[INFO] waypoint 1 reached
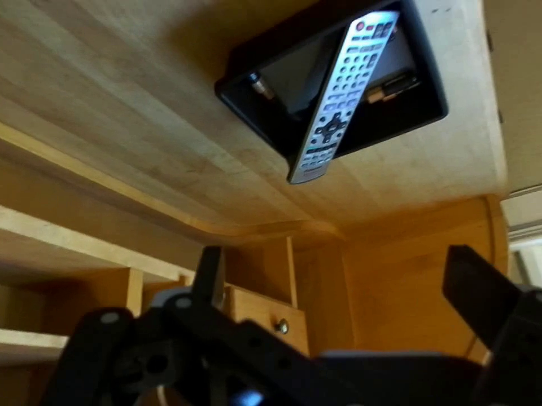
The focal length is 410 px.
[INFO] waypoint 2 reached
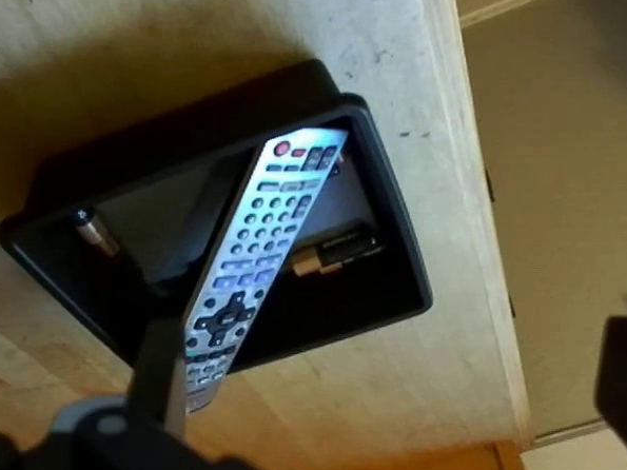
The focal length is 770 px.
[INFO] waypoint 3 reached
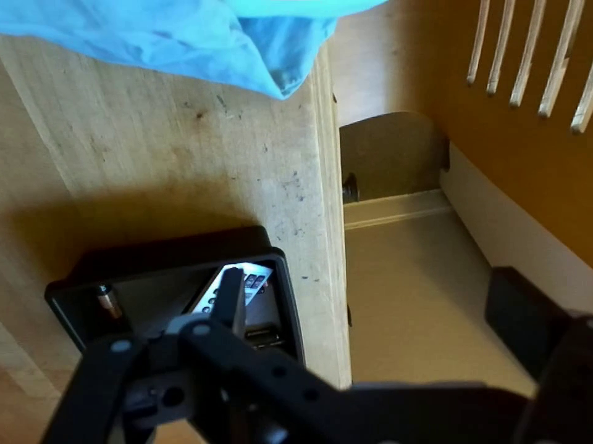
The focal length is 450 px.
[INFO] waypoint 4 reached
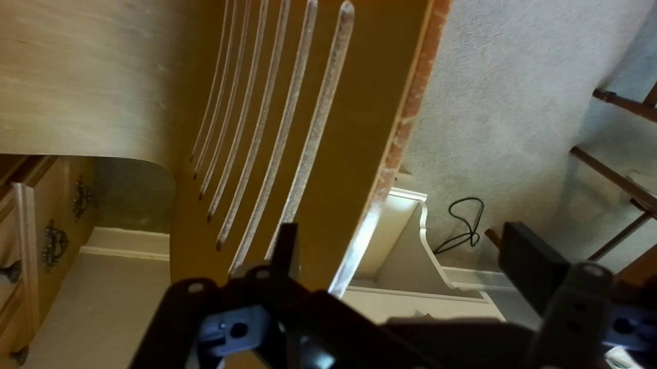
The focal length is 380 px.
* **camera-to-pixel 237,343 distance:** 11.4cm
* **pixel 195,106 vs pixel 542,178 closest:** pixel 195,106
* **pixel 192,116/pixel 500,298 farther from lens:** pixel 500,298
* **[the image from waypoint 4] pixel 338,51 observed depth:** 19.5cm
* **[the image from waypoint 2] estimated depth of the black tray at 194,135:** 32.2cm
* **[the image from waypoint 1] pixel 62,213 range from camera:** 50.1cm
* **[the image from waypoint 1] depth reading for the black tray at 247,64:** 33.9cm
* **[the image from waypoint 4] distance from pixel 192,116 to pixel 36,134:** 20.4cm
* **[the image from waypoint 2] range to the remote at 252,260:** 37.2cm
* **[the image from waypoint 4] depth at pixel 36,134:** 48.8cm
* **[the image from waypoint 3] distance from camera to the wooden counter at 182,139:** 29.0cm
